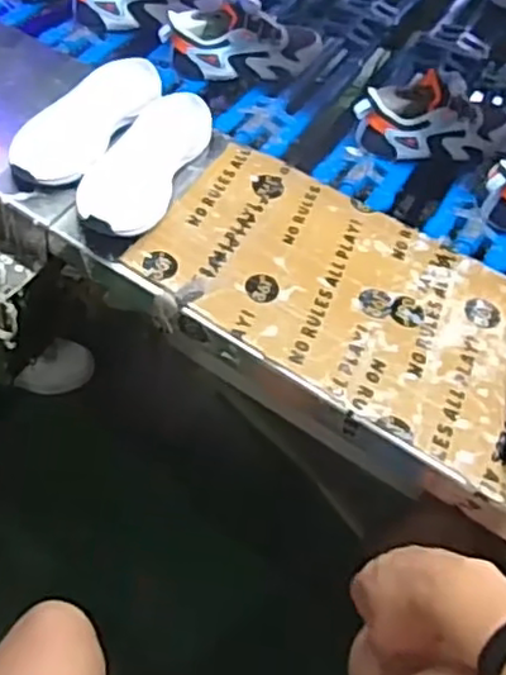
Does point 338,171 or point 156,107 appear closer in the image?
point 156,107

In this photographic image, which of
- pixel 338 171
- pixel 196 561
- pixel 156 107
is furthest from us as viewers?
pixel 196 561

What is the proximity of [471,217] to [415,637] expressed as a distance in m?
0.450

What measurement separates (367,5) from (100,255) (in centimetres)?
60.4

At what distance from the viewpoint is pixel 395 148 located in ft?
2.867

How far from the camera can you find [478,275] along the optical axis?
0.770m

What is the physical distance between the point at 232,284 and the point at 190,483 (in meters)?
0.588

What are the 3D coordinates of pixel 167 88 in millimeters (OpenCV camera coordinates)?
(-107, -314, 912)

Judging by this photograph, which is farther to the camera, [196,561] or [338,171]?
[196,561]

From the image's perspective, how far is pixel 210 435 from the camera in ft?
4.073

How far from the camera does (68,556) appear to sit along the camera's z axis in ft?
3.911

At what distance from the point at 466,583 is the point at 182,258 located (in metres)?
0.351

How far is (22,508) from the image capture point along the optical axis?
1.200 metres

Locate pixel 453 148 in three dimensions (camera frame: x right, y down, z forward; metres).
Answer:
(0.232, -0.225, 0.897)

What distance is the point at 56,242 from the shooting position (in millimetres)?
761

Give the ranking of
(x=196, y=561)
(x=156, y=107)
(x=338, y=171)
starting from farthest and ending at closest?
(x=196, y=561)
(x=338, y=171)
(x=156, y=107)

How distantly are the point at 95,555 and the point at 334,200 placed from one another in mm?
696

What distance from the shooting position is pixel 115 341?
4.195ft

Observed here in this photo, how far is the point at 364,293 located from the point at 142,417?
0.615 m

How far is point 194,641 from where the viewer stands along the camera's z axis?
1.161 meters

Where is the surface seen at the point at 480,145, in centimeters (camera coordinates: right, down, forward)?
(26.8, -23.3, 91.4)

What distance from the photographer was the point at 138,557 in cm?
120.3
